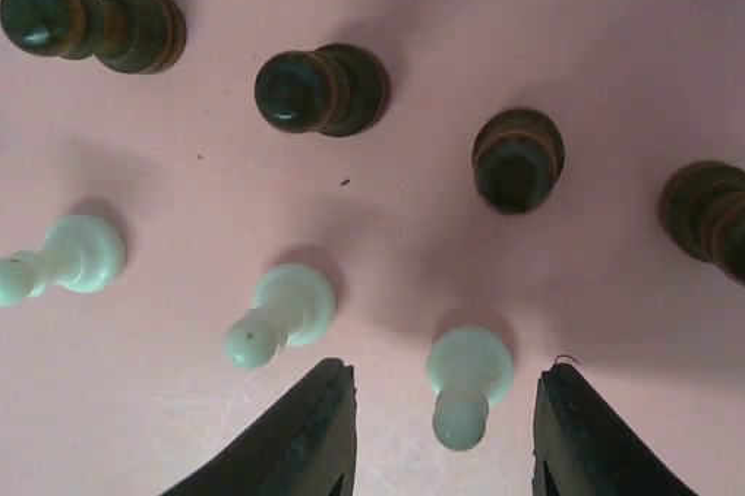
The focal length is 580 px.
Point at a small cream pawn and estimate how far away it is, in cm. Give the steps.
Pixel: (294, 300)
Edge pixels: (254, 302), (312, 341)
Span in the image = √((312 - 254)² + (341 - 302)²) = 70 px
Physical span ≈ 1.3 cm
Depth = focal length × physical span / span in the image = 580 × 1.3 / 70 = 10.8 cm
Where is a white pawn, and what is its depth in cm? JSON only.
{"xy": [470, 367], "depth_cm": 9.8}
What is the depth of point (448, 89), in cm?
9.9
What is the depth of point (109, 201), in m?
0.11
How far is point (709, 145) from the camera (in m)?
0.09
